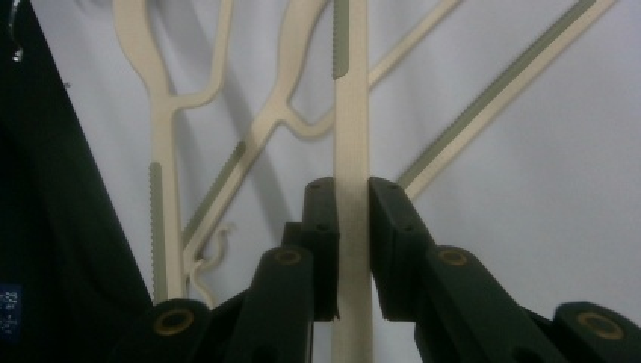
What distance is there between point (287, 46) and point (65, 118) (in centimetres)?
13.5

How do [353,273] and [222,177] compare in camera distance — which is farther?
[222,177]

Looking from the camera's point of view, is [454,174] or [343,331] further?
[454,174]

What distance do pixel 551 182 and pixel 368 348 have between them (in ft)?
0.442

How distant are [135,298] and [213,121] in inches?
4.27

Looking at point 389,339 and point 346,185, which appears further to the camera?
point 389,339

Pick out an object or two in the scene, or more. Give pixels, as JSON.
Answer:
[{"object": "straight hanger bar", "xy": [351, 136]}]

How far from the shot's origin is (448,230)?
168 mm

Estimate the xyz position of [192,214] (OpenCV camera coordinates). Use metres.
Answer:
(-0.069, 0.018, 0.179)

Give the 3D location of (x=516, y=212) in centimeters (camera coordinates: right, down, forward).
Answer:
(10.0, 1.6, 16.6)

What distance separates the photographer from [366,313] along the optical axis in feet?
0.305

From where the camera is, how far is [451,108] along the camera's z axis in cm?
17.0

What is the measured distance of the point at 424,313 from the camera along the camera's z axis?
71mm

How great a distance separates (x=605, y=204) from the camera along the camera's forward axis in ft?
0.534

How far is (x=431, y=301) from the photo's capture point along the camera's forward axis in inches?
2.61

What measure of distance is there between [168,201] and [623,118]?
239mm

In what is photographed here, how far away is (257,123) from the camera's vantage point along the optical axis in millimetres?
176

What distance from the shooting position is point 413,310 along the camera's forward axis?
0.076 m
